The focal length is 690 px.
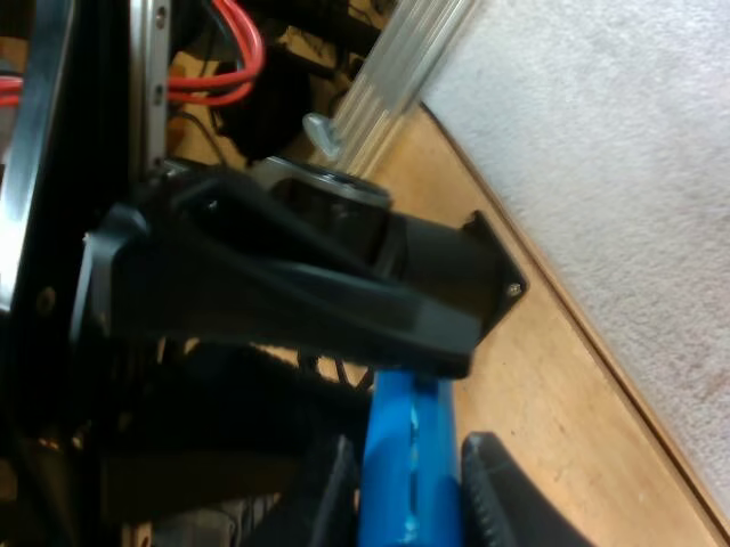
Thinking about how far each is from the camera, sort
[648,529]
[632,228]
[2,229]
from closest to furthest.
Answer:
[2,229]
[648,529]
[632,228]

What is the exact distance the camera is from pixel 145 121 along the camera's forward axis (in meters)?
0.15

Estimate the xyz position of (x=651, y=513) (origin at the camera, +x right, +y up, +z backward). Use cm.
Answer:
(13.9, -11.5, -35.0)

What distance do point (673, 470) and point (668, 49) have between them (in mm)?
226

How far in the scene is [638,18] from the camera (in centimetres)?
40.7

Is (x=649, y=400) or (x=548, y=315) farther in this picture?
(x=548, y=315)

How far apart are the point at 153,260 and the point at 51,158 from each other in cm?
2.6

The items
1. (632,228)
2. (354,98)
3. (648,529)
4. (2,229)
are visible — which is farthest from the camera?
(354,98)

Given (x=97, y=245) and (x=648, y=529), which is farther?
(x=648, y=529)

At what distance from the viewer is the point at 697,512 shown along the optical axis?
0.33 metres

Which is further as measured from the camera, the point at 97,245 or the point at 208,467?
the point at 208,467

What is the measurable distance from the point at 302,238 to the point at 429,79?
0.45m

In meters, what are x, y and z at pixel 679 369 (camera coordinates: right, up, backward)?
(0.153, -0.043, -0.351)

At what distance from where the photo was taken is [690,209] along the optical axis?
0.36 metres

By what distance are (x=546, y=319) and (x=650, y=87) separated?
0.476ft

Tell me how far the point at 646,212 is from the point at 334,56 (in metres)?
2.10

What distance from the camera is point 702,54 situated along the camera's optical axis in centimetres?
37.0

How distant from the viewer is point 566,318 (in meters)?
0.42

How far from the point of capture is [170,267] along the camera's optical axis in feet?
0.43

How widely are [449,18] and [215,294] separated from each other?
0.47 metres

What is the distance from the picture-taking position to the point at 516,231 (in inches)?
18.16

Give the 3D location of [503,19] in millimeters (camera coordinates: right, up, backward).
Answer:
(94, 191, -505)

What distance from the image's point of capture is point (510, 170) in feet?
1.55
